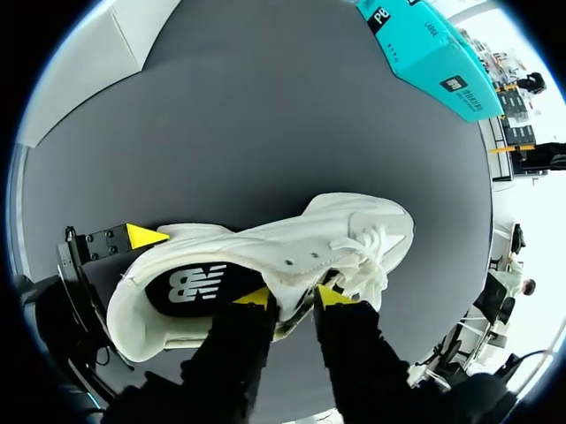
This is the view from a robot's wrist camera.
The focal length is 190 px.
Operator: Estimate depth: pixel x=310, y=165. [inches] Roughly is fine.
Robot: 8 in from the camera.
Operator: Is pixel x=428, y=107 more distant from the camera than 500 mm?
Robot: Nope
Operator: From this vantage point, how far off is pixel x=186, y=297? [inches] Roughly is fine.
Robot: Pixel x=186, y=297 sits about 5 in away.
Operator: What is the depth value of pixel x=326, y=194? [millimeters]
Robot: Somewhere near 194 mm.
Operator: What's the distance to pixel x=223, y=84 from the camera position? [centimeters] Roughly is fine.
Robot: 16 cm, roughly.
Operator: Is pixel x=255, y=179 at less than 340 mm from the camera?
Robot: Yep
